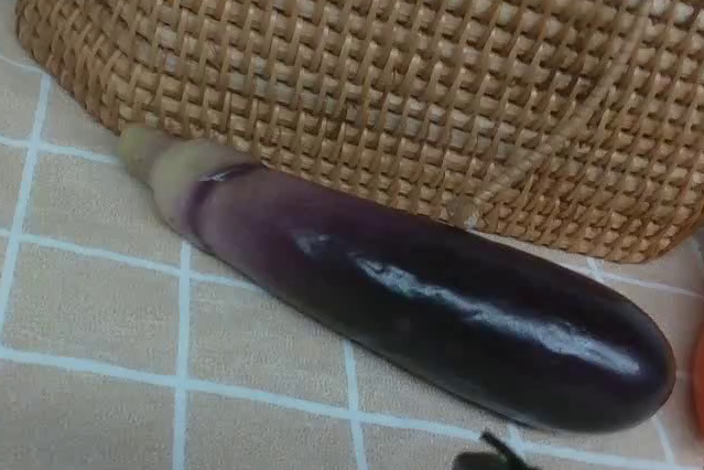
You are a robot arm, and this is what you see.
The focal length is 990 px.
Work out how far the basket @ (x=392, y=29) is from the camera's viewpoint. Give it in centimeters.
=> 27.4 cm
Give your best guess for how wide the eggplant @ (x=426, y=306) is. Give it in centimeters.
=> 3.9 cm
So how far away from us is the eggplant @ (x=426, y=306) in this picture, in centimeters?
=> 25.4 cm
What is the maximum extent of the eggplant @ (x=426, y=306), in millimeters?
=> 160 mm
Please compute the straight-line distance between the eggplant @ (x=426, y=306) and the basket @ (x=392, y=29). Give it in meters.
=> 0.078 m
